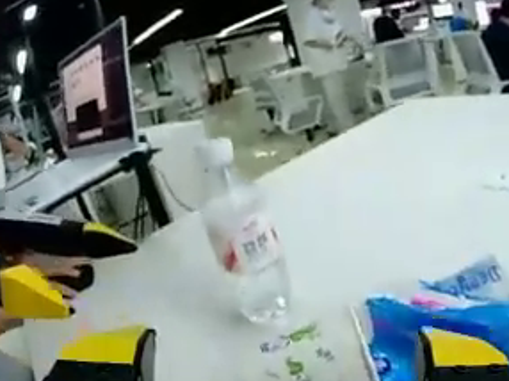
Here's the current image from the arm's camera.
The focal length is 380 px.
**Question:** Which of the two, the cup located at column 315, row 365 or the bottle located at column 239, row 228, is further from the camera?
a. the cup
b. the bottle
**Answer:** b

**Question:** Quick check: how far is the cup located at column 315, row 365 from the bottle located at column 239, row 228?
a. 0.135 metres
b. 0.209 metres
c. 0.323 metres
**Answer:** a

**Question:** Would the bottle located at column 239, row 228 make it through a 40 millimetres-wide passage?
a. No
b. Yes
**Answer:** a

